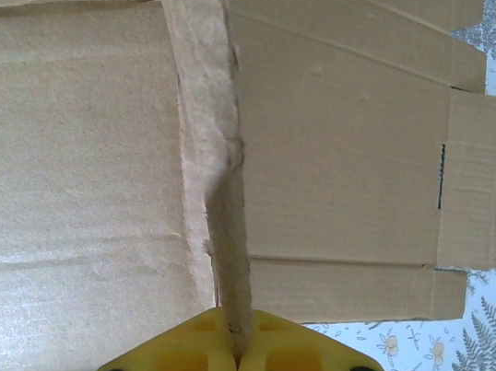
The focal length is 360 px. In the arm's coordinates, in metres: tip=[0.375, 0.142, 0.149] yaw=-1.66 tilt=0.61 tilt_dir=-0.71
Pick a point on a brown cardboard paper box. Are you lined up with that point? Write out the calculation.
Brown cardboard paper box: at (379, 169)
Going straight down, the gripper lands at: (154, 264)
Offset right in the image ≈ 0.182 m
Offset up in the image ≈ 0.060 m
Image right, in the arm's axes = (cos(yaw), sin(yaw)) = (cos(-1.66), sin(-1.66)) = (-0.089, -0.996)
Image up, in the arm's axes = (-sin(yaw), cos(yaw)) = (0.996, -0.089)
Move = offset right × image right + offset up × image up = 0.182 × (-0.089, -0.996) + 0.060 × (0.996, -0.089) = (0.044, -0.187) m
New position = tip + move = (0.375, 0.142) + (0.044, -0.187) = (0.419, -0.045) m
Length of the move = √(0.044² + (-0.187)²) = 0.192 m
Lined up (within 0.02 m)? 0.192 ≥ 0.02, so no
